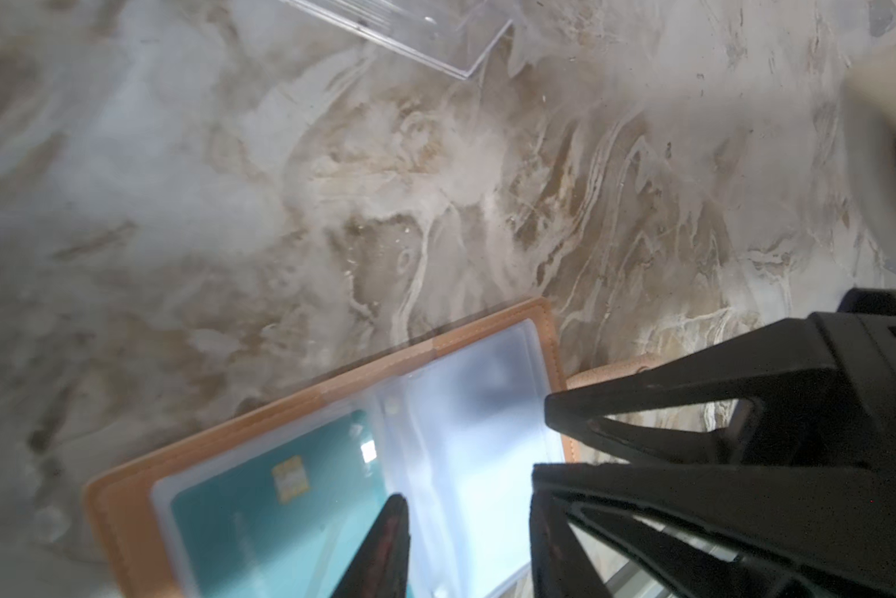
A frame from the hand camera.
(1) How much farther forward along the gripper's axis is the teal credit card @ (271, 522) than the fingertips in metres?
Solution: 0.013 m
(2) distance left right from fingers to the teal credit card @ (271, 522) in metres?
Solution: 0.057 m to the left
